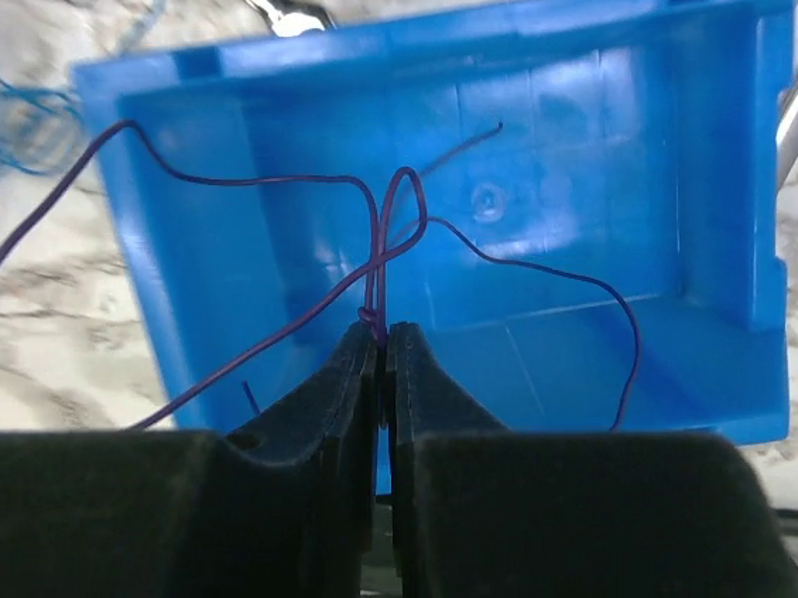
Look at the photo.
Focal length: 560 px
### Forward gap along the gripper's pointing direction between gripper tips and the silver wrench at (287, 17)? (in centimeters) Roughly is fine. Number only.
17

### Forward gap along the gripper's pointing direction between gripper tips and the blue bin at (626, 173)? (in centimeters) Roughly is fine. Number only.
13

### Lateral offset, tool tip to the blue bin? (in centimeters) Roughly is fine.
11 to the right

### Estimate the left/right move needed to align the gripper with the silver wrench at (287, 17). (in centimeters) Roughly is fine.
5 to the left

